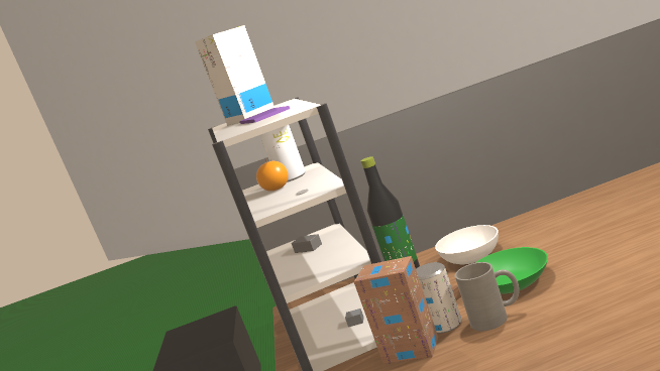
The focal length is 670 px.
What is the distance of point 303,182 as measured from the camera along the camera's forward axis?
1.387 m

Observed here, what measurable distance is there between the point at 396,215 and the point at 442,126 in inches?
17.68

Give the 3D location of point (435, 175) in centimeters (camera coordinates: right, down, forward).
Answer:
(30.0, -2.7, 188.4)

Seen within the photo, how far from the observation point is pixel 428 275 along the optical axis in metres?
1.227

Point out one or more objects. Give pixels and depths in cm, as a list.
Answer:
- bowl [518,265]: 139.1 cm
- mug [483,295]: 118.9 cm
- can [439,296]: 123.3 cm

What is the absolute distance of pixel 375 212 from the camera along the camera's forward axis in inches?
59.34

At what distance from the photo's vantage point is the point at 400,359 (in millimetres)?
1209

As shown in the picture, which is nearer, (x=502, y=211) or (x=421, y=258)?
(x=421, y=258)

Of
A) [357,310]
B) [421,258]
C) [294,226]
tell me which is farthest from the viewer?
[294,226]

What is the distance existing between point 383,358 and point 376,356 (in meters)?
0.044

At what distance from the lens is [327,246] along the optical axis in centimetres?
144.6

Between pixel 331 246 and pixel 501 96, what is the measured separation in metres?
0.743

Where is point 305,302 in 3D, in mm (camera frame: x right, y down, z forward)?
(-59, 282, 1607)

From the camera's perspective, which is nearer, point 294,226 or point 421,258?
point 421,258

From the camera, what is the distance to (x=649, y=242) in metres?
1.310

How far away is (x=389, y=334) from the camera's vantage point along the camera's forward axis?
3.932 ft

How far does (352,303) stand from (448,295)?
0.318 meters

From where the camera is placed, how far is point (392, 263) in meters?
1.205
